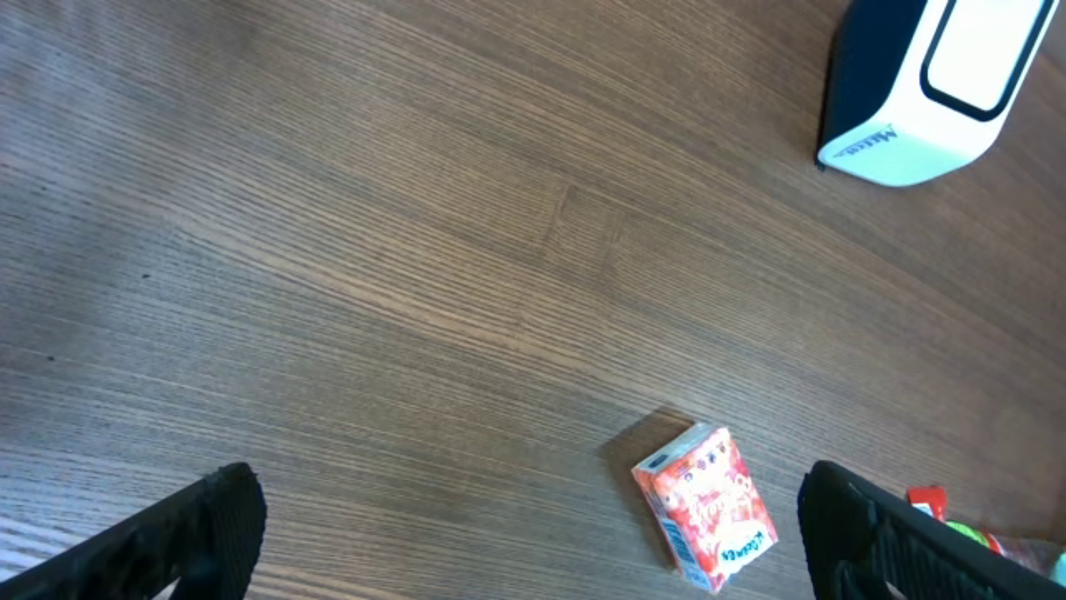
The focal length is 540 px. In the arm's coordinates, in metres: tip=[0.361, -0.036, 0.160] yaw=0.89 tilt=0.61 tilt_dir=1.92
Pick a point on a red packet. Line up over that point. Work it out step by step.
Red packet: pixel (693, 477)
Going straight down, the gripper lands at: (410, 390)
Error right in the image: about 0.139 m
Error up in the image: about -0.044 m
Image right, in the arm's axes = (cos(yaw), sin(yaw)) = (cos(0.89), sin(0.89)) = (0.629, 0.777)
Image up, in the arm's axes = (-sin(yaw), cos(yaw)) = (-0.777, 0.629)
Move = error right * image right + error up * image up = 0.139 * (0.629, 0.777) + (-0.044) * (-0.777, 0.629) = (0.122, 0.080) m
Goal = tip + move = (0.361, -0.036) + (0.122, 0.080) = (0.483, 0.044) m
Length of the move = sqrt(0.122^2 + 0.080^2) = 0.146 m
Lined up before moving (within 0.02 m)? 0.146 >= 0.02, so no
